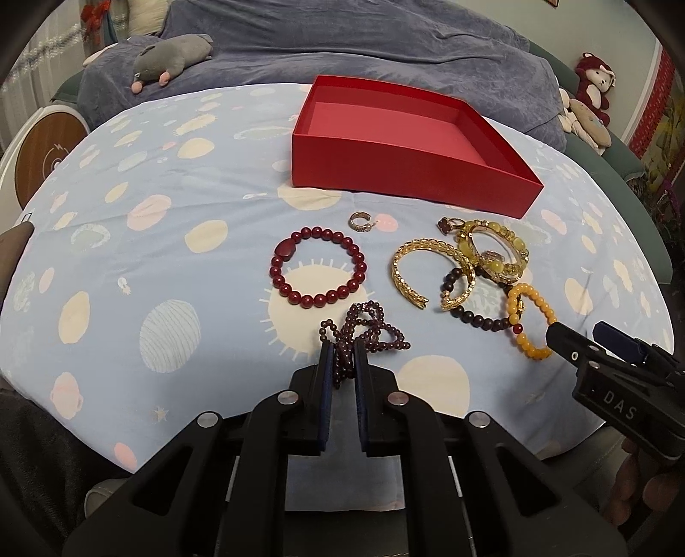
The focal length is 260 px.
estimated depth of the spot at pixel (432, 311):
164mm
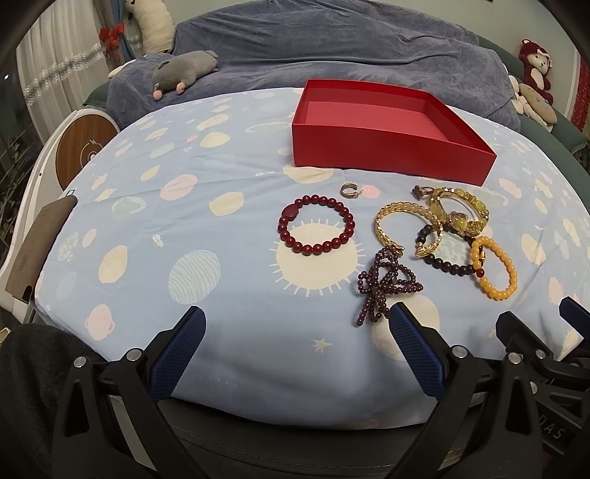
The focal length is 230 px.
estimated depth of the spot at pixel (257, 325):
138mm
